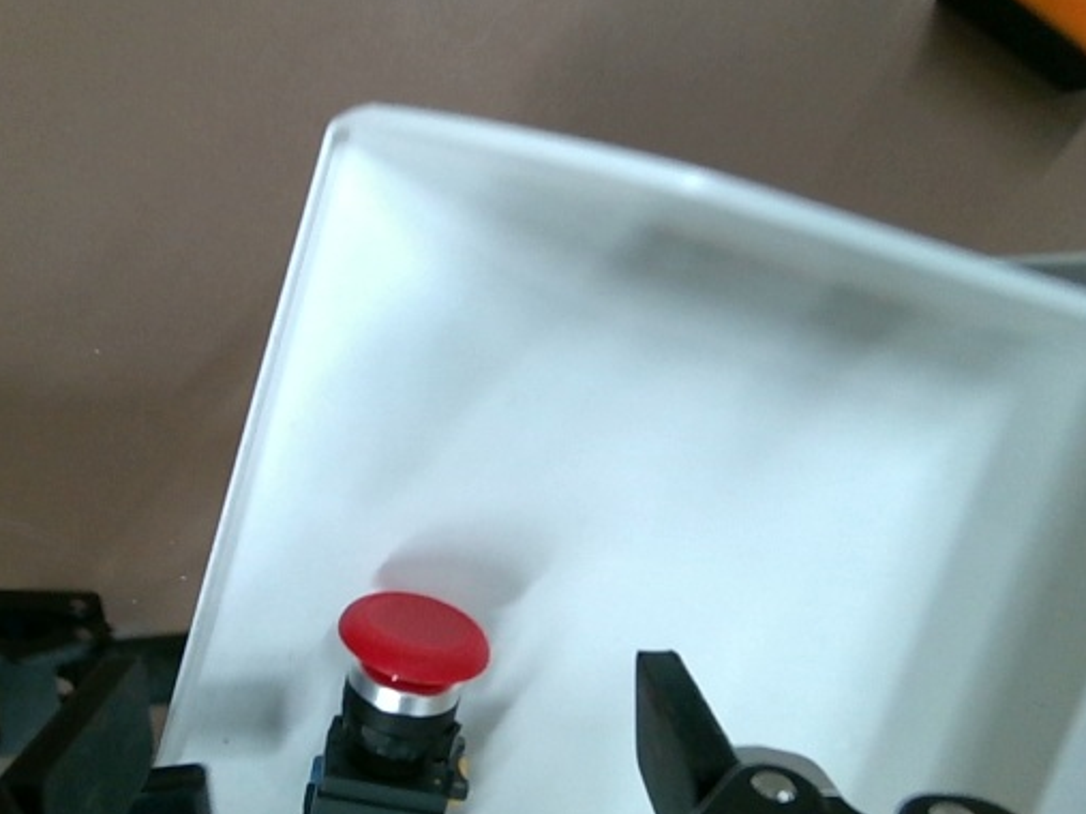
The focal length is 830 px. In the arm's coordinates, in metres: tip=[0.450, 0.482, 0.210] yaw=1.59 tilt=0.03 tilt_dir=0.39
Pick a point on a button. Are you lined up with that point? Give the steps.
Button: at (399, 705)
Spot straight below the gripper: (402, 550)
Error right in the picture ~ -0.001 m
Error up in the picture ~ -0.027 m
Picture right, in the arm's axes = (cos(yaw), sin(yaw)) = (cos(1.59), sin(1.59)) = (-0.019, 1.000)
Picture up, in the arm's axes = (-sin(yaw), cos(yaw)) = (-1.000, -0.019)
Move = error right * picture right + error up * picture up = -0.001 * (-0.019, 1.000) + (-0.027) * (-1.000, -0.019) = (0.027, 0.000) m
New position = tip + move = (0.450, 0.482) + (0.027, 0.000) = (0.477, 0.482) m
Length of the move = sqrt(0.027**2 + 0.000**2) = 0.027 m
Lined up (within 0.02 m)? 0.027 >= 0.02, so no
